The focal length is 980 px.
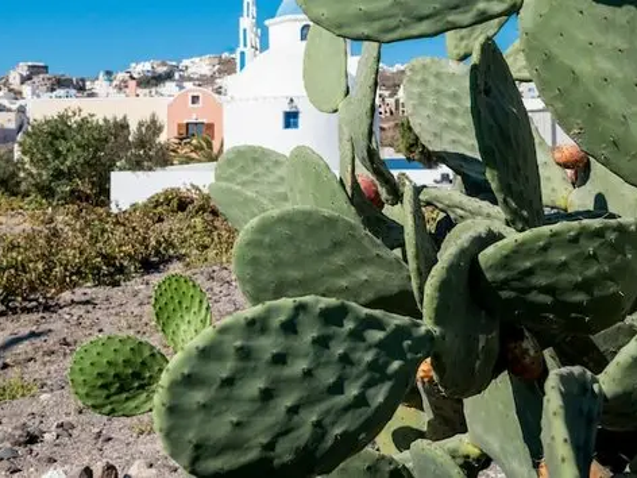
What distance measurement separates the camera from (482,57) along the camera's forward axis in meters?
1.55

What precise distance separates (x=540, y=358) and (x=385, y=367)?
343 millimetres

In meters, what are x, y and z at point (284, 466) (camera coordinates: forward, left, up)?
(1.35, 0.05, -0.31)

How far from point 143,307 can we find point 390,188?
18.4 feet

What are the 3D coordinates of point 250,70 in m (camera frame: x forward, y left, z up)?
(19.03, 1.32, 3.26)

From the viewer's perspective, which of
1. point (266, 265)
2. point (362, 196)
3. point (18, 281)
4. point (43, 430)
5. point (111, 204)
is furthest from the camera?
point (111, 204)

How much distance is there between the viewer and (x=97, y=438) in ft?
14.0

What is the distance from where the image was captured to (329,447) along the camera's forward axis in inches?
53.3

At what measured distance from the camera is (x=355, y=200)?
6.90 feet

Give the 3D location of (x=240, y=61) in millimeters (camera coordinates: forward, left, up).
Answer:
(32394, 2568, 5868)

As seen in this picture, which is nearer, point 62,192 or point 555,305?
point 555,305

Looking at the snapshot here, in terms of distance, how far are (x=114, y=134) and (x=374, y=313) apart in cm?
1750

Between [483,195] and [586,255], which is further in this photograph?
[483,195]

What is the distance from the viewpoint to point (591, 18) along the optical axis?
1.46 metres

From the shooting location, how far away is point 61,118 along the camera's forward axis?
56.6 feet

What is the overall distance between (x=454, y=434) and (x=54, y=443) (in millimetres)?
2595

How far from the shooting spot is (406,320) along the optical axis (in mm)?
1358

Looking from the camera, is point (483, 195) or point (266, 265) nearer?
point (266, 265)

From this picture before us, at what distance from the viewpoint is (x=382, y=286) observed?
1653 millimetres

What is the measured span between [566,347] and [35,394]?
389 centimetres

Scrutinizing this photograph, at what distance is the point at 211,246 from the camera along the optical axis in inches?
413

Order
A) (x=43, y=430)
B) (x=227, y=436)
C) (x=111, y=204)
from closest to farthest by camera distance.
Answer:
(x=227, y=436) < (x=43, y=430) < (x=111, y=204)

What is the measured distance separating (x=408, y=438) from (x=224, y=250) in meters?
7.90
